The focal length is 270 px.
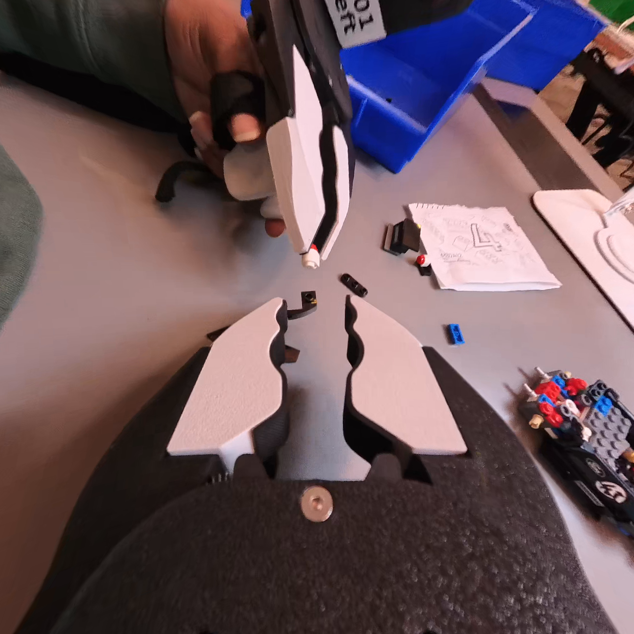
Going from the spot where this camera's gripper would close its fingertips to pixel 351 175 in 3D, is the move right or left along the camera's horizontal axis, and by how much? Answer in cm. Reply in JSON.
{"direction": "right", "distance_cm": 2.4}

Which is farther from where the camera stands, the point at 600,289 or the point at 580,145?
the point at 580,145

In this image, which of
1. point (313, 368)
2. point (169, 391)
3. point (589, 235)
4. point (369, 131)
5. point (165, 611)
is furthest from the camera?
point (589, 235)

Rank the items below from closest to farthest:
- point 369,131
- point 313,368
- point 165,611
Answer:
point 165,611
point 313,368
point 369,131

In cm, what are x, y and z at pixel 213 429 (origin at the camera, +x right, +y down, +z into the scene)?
(-2.6, 2.8, 6.7)

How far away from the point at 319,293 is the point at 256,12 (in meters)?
0.14

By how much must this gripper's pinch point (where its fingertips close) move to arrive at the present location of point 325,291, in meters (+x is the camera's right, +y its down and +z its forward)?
(0.006, -0.011, 0.051)

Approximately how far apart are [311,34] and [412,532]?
0.658 ft

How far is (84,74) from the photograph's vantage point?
0.685ft

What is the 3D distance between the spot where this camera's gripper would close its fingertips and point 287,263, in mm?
66

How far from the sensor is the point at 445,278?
0.23m

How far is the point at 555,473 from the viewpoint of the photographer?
17.8 cm

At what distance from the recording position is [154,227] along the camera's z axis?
18.2cm

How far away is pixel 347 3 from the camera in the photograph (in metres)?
0.15

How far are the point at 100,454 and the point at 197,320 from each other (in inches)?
3.05

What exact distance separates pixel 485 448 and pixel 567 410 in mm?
176

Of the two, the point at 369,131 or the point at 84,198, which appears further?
the point at 369,131

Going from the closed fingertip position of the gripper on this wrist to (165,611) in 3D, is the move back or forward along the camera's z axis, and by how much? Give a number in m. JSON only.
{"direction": "back", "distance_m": 0.106}

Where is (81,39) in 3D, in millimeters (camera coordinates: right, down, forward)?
(-156, -183, 176)

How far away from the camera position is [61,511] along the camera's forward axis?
4.39 inches

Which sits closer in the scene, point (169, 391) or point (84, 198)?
point (169, 391)

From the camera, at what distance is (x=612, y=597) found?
15.2cm

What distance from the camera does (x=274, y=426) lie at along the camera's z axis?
0.07 meters

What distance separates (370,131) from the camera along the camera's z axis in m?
0.25

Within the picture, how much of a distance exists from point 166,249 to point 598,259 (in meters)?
0.44

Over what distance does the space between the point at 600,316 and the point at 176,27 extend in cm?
42.1

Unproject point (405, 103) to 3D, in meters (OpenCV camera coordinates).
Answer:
(0.119, -0.285, 0.356)
